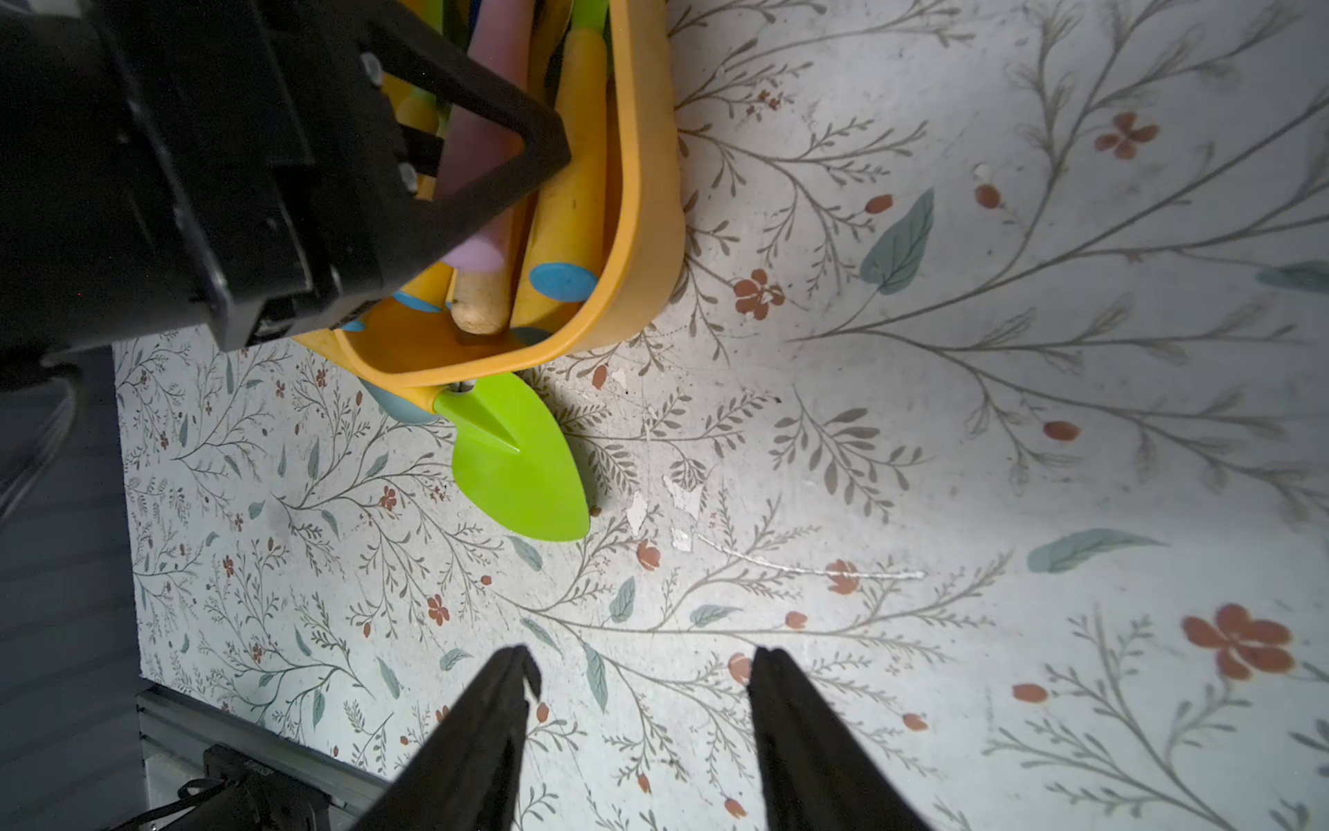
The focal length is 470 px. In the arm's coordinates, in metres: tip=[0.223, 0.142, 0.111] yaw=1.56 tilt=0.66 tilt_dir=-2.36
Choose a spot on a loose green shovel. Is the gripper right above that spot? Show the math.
Loose green shovel: at (517, 469)
Going straight down, the gripper lands at: (772, 539)
Gap right in the picture ≈ -0.132 m
Gap up in the picture ≈ 0.017 m
Picture right, in the arm's axes = (cos(yaw), sin(yaw)) = (cos(1.56), sin(1.56)) = (0.011, 1.000)
Picture up, in the arm's axes = (-sin(yaw), cos(yaw)) = (-1.000, 0.011)
Move = gap right * picture right + gap up * picture up = -0.132 * (0.011, 1.000) + 0.017 * (-1.000, 0.011) = (-0.018, -0.132) m
New position = tip + move = (0.223, 0.142) + (-0.018, -0.132) = (0.205, 0.010) m
Distance to move = sqrt((-0.018)^2 + (-0.132)^2) = 0.133 m
Lined up (within 0.02 m)? 0.133 >= 0.02, so no
